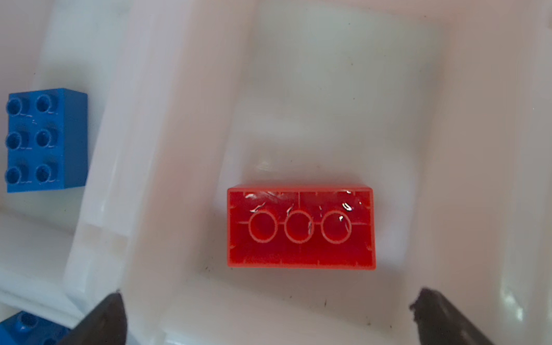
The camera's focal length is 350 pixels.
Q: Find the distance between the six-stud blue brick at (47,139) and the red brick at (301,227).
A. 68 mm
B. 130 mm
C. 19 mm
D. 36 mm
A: B
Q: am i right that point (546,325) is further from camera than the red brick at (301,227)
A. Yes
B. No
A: B
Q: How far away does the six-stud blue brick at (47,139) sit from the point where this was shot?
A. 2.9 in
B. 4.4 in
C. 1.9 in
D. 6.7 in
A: D
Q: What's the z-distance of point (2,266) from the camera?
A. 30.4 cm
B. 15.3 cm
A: B
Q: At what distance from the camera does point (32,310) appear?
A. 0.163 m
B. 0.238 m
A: A
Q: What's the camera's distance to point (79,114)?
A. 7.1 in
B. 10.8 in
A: A
